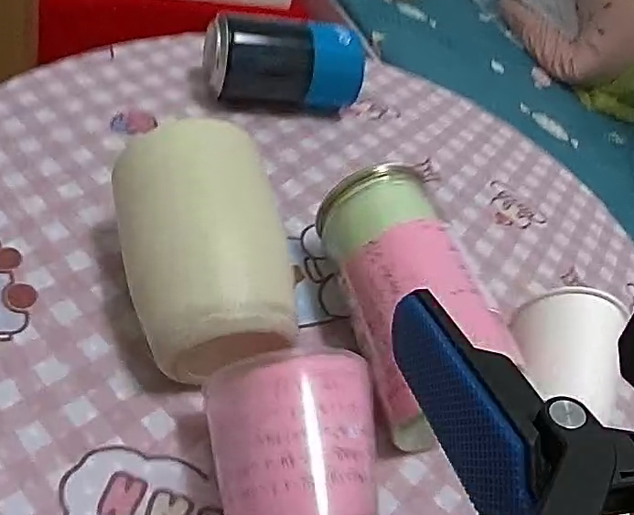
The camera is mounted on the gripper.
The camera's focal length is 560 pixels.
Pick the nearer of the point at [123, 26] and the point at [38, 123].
The point at [38, 123].
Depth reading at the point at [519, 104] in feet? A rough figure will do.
4 ft.
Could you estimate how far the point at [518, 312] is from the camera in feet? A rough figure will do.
1 ft.
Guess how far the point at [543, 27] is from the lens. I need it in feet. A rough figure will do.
5 ft.
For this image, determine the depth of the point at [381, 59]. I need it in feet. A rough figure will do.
4 ft.
